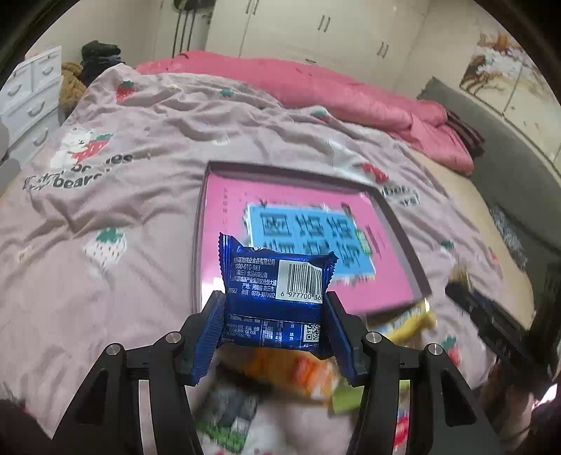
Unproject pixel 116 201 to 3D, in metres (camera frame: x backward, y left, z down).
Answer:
(-0.215, 0.199, -0.048)

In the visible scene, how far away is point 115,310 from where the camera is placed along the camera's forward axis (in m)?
0.155

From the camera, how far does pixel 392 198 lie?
0.396m

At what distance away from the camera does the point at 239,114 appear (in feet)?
1.361

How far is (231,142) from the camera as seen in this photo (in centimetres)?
36.8

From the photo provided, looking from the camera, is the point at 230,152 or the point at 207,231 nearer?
the point at 207,231

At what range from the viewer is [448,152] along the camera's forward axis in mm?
864

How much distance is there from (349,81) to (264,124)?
1.172 metres

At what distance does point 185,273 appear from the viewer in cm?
20.6

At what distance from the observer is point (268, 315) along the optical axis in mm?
105

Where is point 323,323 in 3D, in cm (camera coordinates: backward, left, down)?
(-10.3, -2.4, 4.3)

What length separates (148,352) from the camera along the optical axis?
0.064 meters

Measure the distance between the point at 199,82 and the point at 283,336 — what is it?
59.7cm

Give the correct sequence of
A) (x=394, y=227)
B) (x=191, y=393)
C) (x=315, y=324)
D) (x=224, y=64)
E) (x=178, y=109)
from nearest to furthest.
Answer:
1. (x=315, y=324)
2. (x=191, y=393)
3. (x=394, y=227)
4. (x=178, y=109)
5. (x=224, y=64)

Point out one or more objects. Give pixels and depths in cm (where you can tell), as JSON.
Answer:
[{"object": "shallow dark box", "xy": [201, 224], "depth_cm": 23.5}, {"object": "blue snack packet", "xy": [277, 290], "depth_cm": 10.6}, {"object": "grey headboard", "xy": [508, 168]}]

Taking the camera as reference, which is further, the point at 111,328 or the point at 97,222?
the point at 97,222

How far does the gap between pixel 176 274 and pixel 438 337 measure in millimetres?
355

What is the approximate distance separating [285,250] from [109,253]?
208 millimetres
